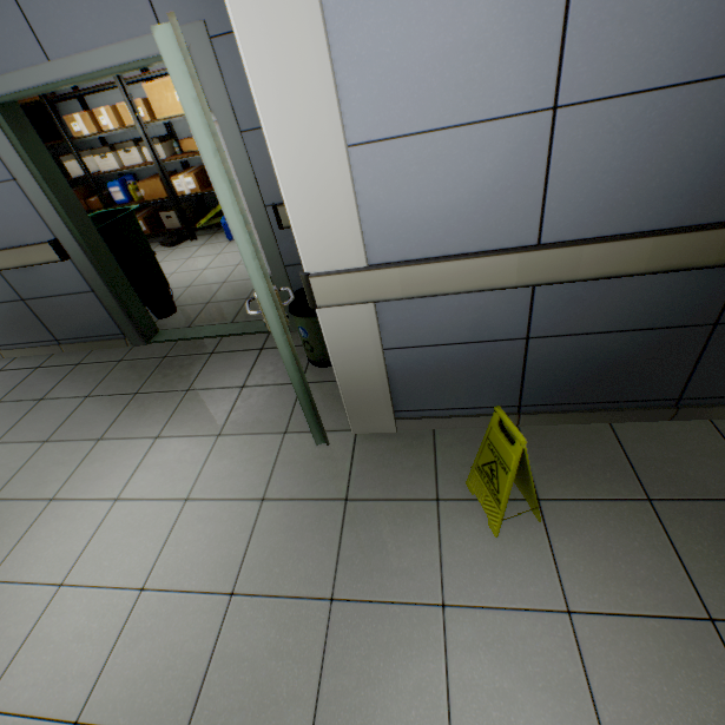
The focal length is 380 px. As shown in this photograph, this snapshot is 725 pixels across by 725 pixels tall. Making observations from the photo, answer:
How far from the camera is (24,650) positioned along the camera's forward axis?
70.1 inches

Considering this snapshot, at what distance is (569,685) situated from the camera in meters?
1.36

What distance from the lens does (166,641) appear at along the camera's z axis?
1.70m

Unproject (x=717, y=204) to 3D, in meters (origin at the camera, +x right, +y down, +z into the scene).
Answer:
(1.34, -0.60, 1.44)

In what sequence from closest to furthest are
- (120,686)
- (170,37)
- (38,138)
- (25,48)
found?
(170,37)
(120,686)
(25,48)
(38,138)

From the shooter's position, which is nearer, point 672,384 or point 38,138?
point 672,384

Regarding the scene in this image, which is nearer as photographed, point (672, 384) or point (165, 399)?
point (672, 384)

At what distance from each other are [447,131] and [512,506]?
171 cm

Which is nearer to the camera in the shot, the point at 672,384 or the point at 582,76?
the point at 582,76

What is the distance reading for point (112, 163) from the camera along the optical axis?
581 centimetres

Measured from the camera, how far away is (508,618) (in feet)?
5.09

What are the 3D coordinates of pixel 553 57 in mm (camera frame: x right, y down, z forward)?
(609, -974, 1215)

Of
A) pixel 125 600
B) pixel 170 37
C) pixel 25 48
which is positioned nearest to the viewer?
pixel 170 37

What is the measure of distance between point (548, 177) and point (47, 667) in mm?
3005

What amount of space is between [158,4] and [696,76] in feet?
8.83

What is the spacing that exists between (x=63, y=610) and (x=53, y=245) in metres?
2.82

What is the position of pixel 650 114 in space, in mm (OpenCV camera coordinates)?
(969, -835, 1284)

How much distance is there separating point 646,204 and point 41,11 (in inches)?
135

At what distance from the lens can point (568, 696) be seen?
4.41 feet

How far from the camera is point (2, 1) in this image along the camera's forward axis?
7.35 feet

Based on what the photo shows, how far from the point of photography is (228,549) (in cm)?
199

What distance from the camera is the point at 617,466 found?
1.98 m

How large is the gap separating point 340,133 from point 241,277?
3714 millimetres
